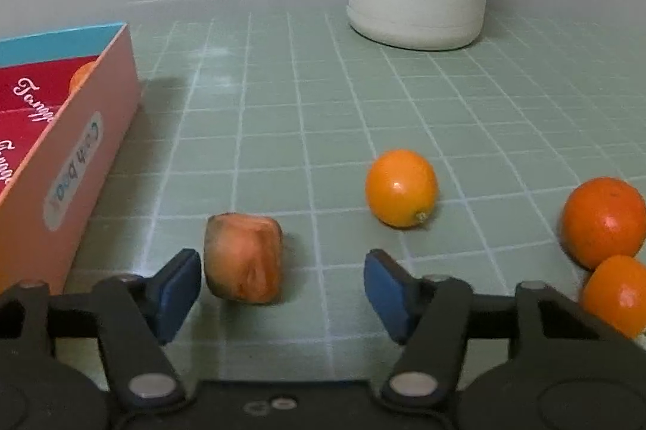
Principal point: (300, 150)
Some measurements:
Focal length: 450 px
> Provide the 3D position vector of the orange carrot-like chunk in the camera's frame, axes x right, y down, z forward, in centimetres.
(-1.4, 3.7, 14.0)
